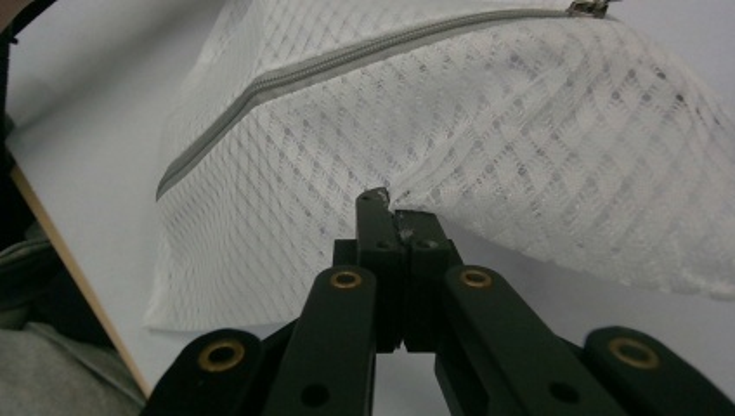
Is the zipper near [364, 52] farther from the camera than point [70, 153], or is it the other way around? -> My answer is point [70, 153].
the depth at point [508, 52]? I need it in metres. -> Maybe 0.108 m.
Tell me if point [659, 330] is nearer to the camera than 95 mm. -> nope
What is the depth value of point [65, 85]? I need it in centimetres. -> 35.0 cm or so.
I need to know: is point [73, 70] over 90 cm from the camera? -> nope
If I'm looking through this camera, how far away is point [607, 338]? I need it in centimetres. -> About 5.8 cm.
